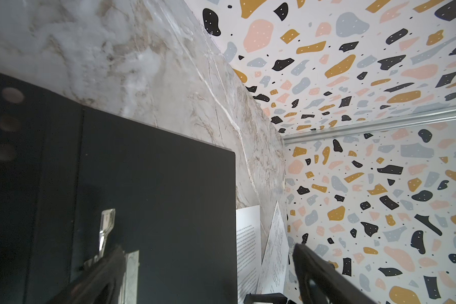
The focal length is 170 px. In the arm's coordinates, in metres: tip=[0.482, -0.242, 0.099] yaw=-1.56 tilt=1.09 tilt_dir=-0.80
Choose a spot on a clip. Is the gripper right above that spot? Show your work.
Clip: at (106, 231)
Where the gripper would land: (126, 238)
Offset right in the picture ≈ -0.016 m
Offset up in the picture ≈ 0.007 m
Picture right, in the arm's axes = (cos(yaw), sin(yaw)) = (cos(-1.56), sin(-1.56)) = (0.011, -1.000)
Picture up, in the arm's axes = (-sin(yaw), cos(yaw)) = (1.000, 0.011)
Move = offset right * picture right + offset up * picture up = -0.016 * (0.011, -1.000) + 0.007 * (1.000, 0.011) = (0.007, 0.016) m
New position = tip + move = (0.482, -0.242) + (0.007, 0.016) = (0.489, -0.226) m
Distance to move = sqrt(0.007^2 + 0.016^2) = 0.017 m
Lined up (within 0.02 m)? 0.017 < 0.02, so yes
